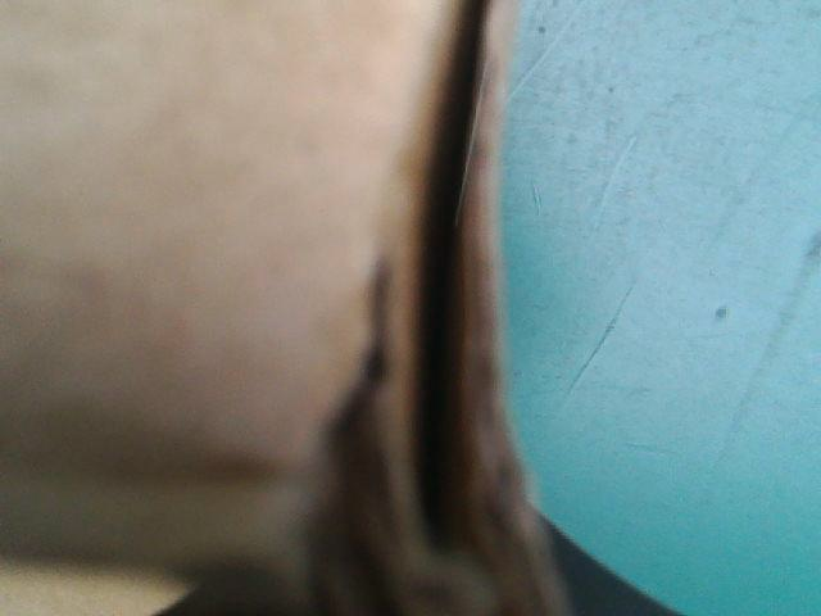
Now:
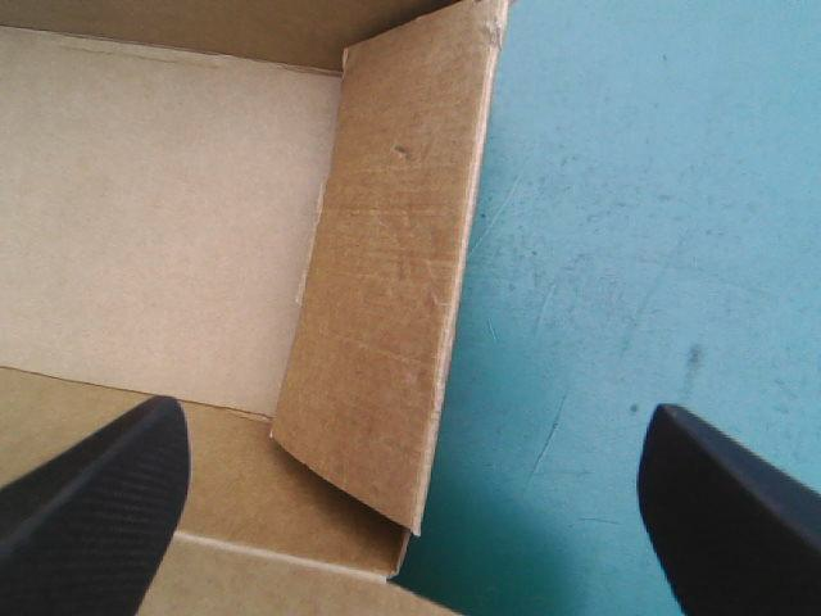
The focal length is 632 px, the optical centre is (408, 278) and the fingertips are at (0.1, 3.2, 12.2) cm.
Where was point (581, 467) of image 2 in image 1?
[638, 383]
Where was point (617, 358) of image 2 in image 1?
[708, 245]
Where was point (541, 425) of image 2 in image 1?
[592, 327]
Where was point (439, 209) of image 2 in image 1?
out of view
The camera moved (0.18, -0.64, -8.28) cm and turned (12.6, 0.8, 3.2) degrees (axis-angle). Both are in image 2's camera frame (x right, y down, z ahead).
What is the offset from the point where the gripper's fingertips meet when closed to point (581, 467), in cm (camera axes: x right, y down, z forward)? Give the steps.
In image 1: (638, 383)
Lens distortion: small
Without the rotation = (638, 383) rotated by (-12.6, -0.8, -3.2) degrees = (652, 519)
Shift in x = 652 - 581 = 71 px
Pixels from centre = 652 - 408 = 244 px
Depth = (focal length * move right - pixels from centre * move ahead) / shift = (632 * 0.18 - 244 * (-8.28)) / 71 = (113.76 - (-2020.32)) / 71 = 2134.08 / 71 = 30.1 cm
Right of the camera = (x - centre x) * depth / focal length = (581 - 408) * 30.1 / 632 = 8.2 cm
Down from the camera = (y - centre y) * depth / focal length = (467 - 278) * 30.1 / 632 = 9.0 cm
From the fingertips = (right, down, depth) - fingertips = (8.2, 9.0, 30.1) - (0.1, 3.2, 12.2) = (8.1, 5.8, 17.9) cm
Between the fingers? no
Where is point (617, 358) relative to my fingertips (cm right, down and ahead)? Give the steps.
In image 1: (708, 245)
Lens distortion: small
Without the rotation = (708, 245) rotated by (-12.6, -0.8, -3.2) degrees = (702, 368)
Shift in x = 702 - 617 = 85 px
Pixels from centre = 702 - 408 = 294 px
Depth = (focal length * move right - pixels from centre * move ahead) / shift = (632 * 0.18 - 294 * (-8.28)) / 85 = (113.76 - (-2434.32)) / 85 = 2548.08 / 85 = 30.0 cm
Right of the camera = (x - centre x) * depth / focal length = (617 - 408) * 30.0 / 632 = 9.9 cm
Down from the camera = (y - centre y) * depth / focal length = (358 - 278) * 30.0 / 632 = 3.8 cm
From the fingertips = (right, down, depth) - fingertips = (9.9, 3.8, 30.0) - (0.1, 3.2, 12.2) = (9.8, 0.6, 17.8) cm
Between the fingers? no
